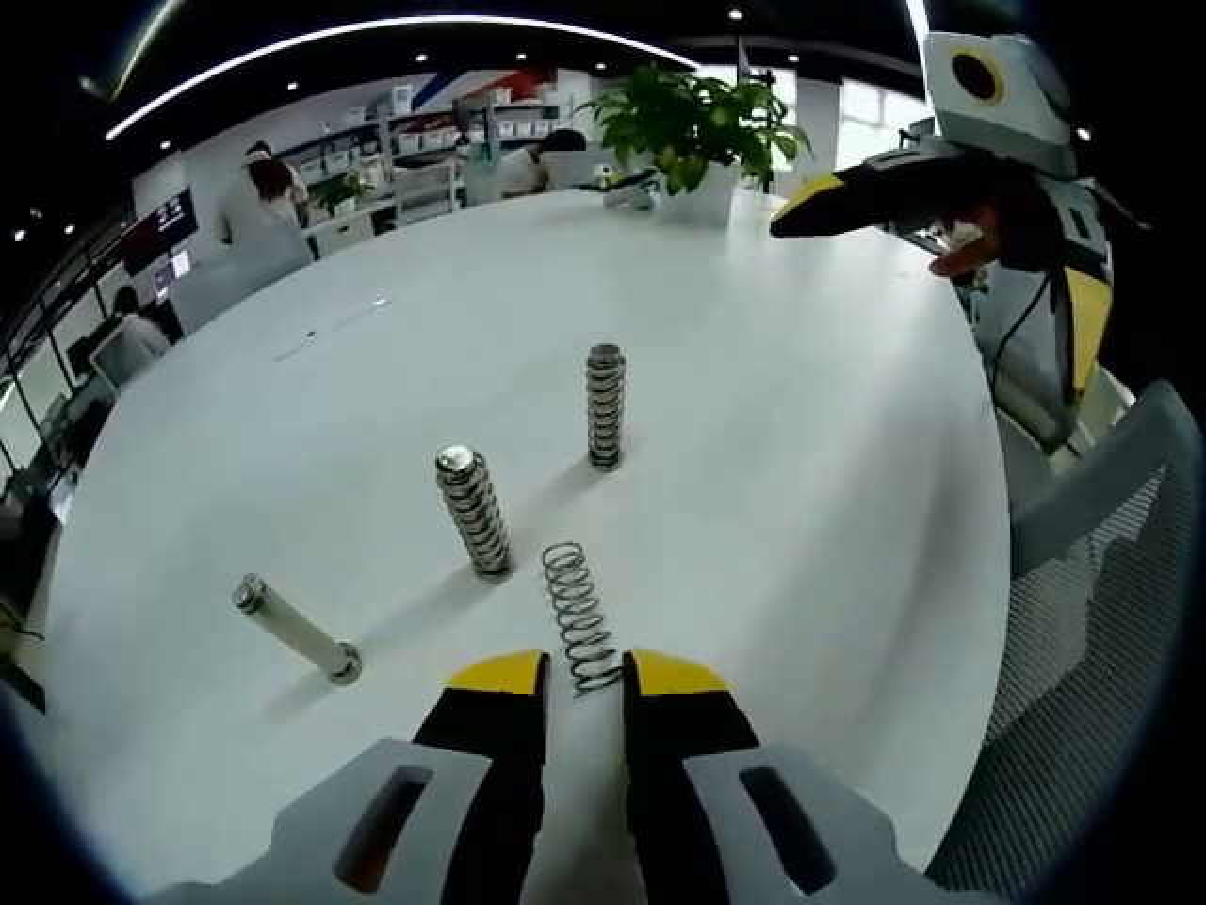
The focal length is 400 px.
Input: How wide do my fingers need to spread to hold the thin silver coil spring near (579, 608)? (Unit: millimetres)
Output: 16
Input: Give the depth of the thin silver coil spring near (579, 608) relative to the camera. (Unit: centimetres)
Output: 13.8
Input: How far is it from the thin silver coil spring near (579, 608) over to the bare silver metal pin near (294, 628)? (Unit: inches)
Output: 3.9
